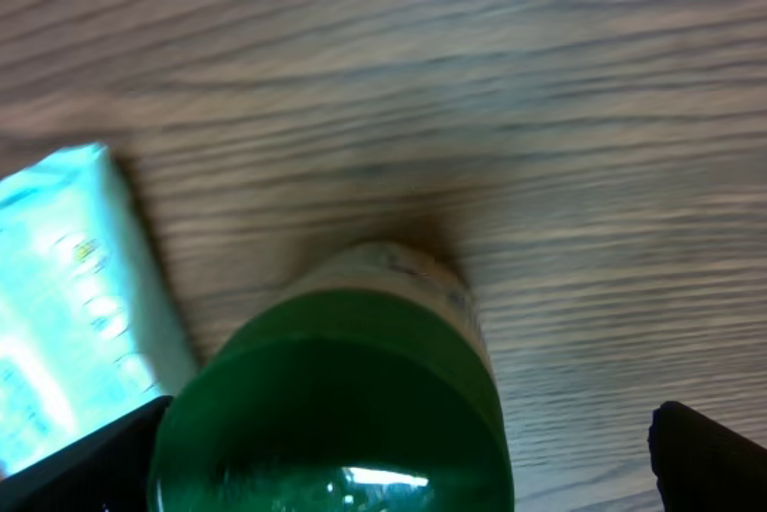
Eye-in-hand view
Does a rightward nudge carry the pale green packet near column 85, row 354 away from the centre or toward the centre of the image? toward the centre
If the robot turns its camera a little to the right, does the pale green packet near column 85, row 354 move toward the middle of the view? no
